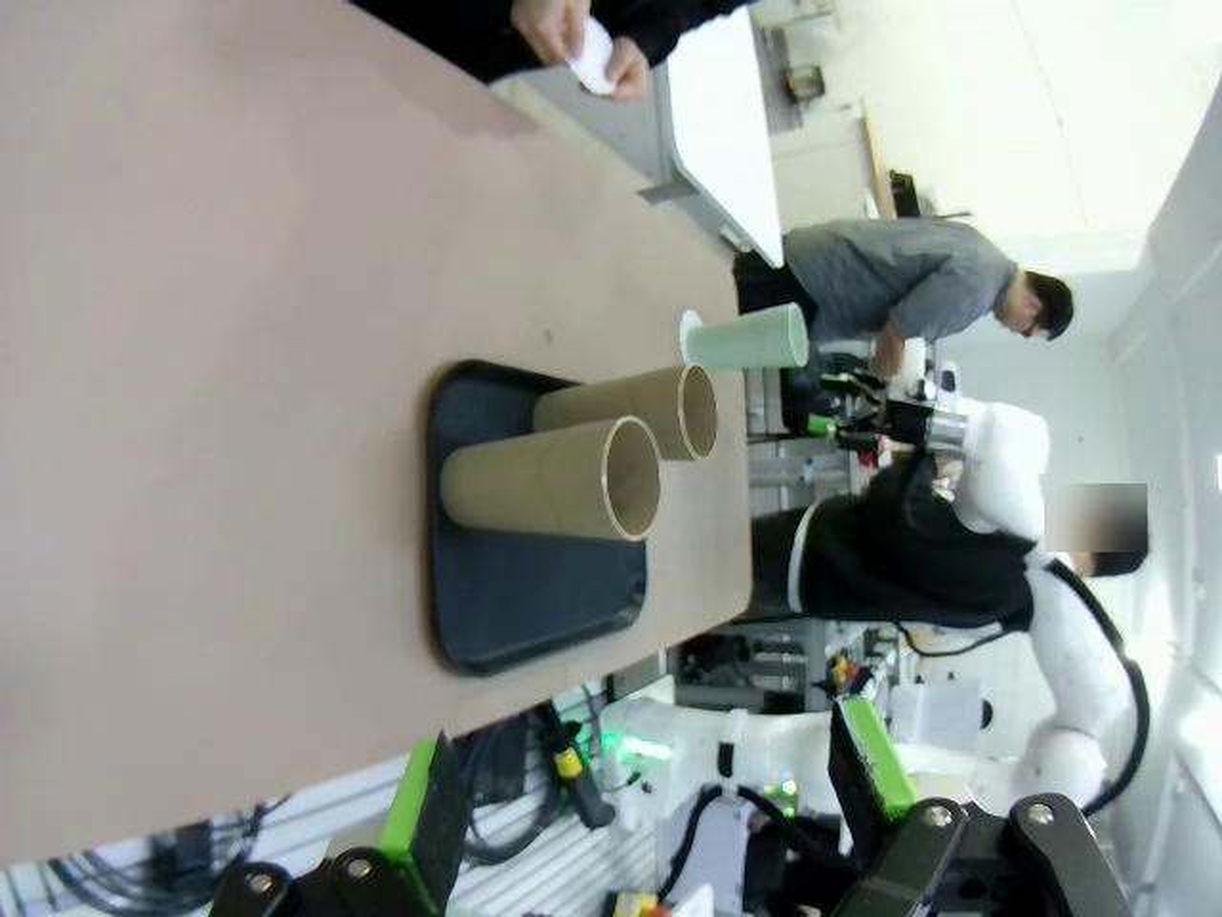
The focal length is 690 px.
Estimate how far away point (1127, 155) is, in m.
3.162
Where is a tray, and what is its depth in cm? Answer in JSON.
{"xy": [516, 597], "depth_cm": 61.0}
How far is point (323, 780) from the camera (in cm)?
41.9
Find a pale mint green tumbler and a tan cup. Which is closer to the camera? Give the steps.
Pale mint green tumbler: at (770, 339), depth ≈ 89.7 cm
Tan cup: at (583, 482), depth ≈ 45.5 cm
Comparison: 45.5 < 89.7
Answer: tan cup
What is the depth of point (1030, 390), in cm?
412.6
